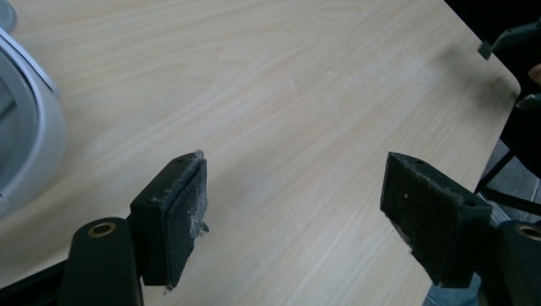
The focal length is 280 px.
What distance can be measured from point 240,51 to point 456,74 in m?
0.31

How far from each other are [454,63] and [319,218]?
1.111ft

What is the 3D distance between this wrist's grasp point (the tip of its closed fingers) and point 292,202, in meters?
0.09

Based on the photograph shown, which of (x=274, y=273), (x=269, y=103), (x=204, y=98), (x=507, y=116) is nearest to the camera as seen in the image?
(x=274, y=273)

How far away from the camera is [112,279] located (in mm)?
51

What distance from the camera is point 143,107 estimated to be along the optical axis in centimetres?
18.5

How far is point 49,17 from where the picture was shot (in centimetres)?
18.5

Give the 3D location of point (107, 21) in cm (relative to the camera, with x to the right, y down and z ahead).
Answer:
(-11.9, -9.6, 20.0)

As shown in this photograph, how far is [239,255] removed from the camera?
6.77 inches

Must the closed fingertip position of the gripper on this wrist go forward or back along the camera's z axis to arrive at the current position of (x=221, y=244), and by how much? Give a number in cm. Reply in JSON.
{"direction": "forward", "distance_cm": 5.7}

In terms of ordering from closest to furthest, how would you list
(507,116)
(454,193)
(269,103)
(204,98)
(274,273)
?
(454,193) < (274,273) < (204,98) < (269,103) < (507,116)

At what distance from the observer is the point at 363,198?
0.748 ft

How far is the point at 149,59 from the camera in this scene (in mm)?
201

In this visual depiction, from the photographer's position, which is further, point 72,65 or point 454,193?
point 72,65

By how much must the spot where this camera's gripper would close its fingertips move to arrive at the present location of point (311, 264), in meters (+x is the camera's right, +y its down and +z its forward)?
(0.018, 0.068, 0.075)

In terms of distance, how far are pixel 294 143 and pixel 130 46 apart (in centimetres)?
14.1

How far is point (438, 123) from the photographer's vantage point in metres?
0.31

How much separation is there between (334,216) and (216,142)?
105 millimetres

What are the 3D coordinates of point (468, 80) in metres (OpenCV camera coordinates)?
(0.277, -0.101, 0.383)

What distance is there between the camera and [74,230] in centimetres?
14.5

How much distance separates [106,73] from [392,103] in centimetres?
26.4

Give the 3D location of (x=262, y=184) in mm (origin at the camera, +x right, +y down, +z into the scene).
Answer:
(-6, 22, 197)

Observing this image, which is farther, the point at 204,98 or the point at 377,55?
the point at 377,55

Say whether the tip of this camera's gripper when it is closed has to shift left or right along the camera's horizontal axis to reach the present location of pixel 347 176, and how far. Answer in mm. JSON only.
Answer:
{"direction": "right", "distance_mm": 54}

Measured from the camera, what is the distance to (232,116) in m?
0.21

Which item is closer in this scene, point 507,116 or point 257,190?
point 257,190

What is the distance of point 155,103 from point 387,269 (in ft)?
0.69
